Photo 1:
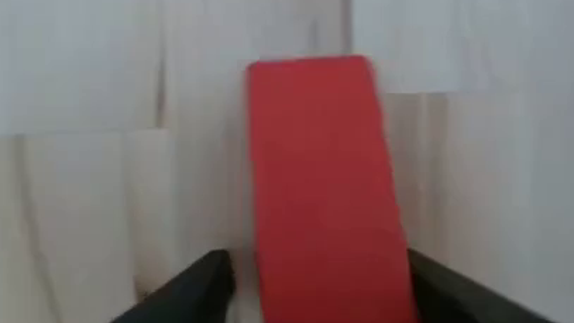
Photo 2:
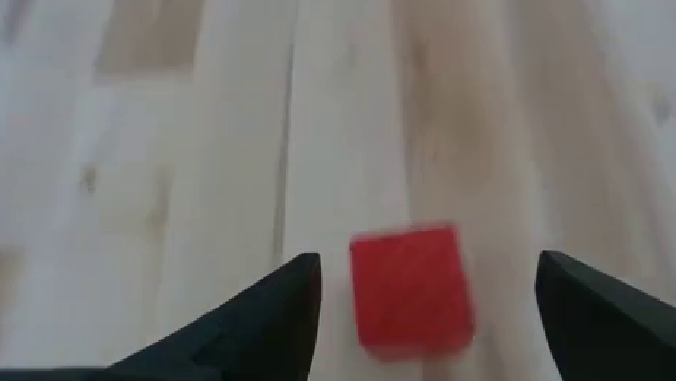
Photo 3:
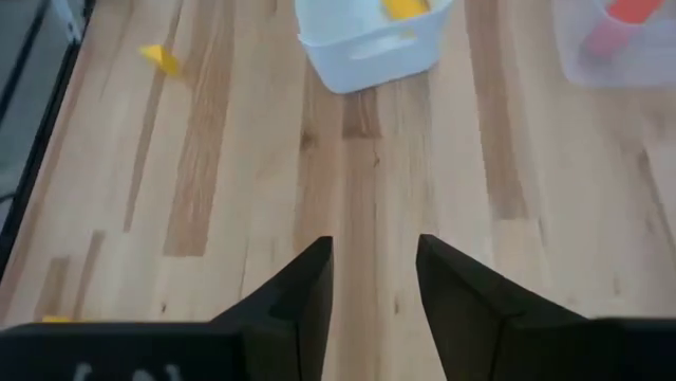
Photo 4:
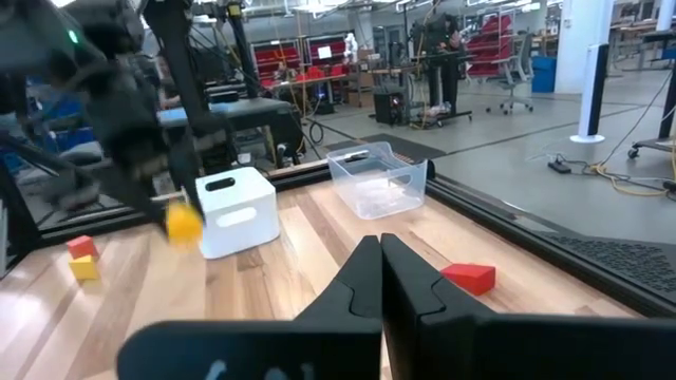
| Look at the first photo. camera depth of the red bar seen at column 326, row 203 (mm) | 77 |
